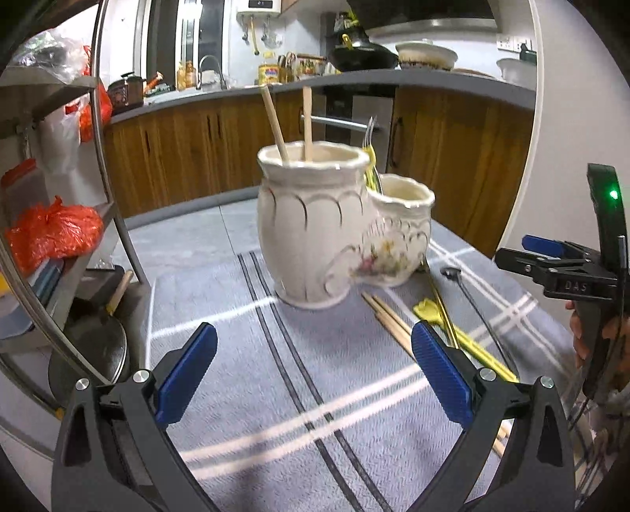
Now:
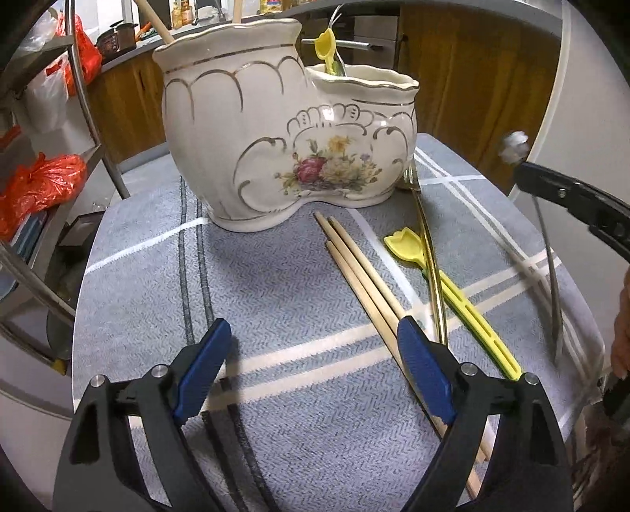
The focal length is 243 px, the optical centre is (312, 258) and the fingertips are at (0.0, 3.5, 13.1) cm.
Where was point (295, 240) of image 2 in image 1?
[353, 313]
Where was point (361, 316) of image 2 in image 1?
[409, 360]
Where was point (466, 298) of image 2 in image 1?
[471, 339]
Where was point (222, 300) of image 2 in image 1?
[311, 360]
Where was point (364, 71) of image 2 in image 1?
[394, 183]
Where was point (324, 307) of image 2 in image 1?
[384, 357]
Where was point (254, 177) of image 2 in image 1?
[336, 272]
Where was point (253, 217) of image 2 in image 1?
[325, 299]
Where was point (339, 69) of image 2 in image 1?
[376, 181]
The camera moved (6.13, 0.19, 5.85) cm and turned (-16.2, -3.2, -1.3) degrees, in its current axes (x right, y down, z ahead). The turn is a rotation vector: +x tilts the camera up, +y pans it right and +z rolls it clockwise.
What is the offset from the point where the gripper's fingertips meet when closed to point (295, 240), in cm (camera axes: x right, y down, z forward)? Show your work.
Match in image 1: (353, 313)
Lens distortion: small
Corrected for the turn = (353, 313) rotated by (16.2, 3.2, 1.3) degrees = (366, 245)
Disparity in x = 366 - 295 = 71 px
Pixels from centre = 366 - 312 = 54 px
Depth = (focal length × move right - pixels from centre × move ahead) / disparity = (243 × 6.13 - 54 × 5.85) / 71 = (1489.59 - 315.9) / 71 = 1173.69 / 71 = 16.5 cm
Right of the camera = (x - centre x) × depth / focal length = (295 - 312) × 16.5 / 243 = -1.2 cm
Down from the camera = (y - centre y) × depth / focal length = (240 - 258) × 16.5 / 243 = -1.2 cm
From the fingertips = (right, down, depth) - fingertips = (-1.2, -1.2, 16.5) - (0.0, 3.5, 13.1) = (-1.2, -4.7, 3.4) cm
Between the fingers? no
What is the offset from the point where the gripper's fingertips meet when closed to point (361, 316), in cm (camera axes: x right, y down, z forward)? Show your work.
Match in image 1: (409, 360)
Lens distortion: too large to triangulate
Depth by eye ≈ 12.8 cm
Right of the camera ≈ 2.7 cm
Down from the camera ≈ 3.2 cm
From the fingertips = (right, down, depth) - fingertips = (2.7, 3.2, 12.8) - (0.0, 3.5, 13.1) = (2.7, -0.3, -0.3) cm
Between the fingers? maybe
